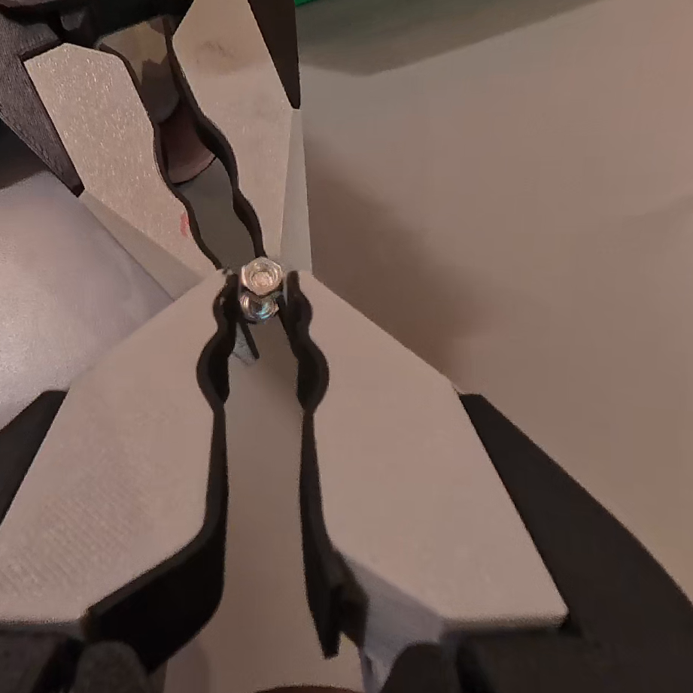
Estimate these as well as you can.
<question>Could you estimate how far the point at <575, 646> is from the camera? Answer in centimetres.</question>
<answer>6.6</answer>
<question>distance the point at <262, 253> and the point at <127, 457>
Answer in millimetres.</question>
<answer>88</answer>
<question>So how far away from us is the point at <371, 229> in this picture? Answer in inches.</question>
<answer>11.8</answer>
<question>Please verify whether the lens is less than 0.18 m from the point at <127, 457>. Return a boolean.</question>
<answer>True</answer>
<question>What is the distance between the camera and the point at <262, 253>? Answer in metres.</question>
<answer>0.158</answer>
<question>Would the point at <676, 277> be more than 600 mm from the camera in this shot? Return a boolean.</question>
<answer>False</answer>
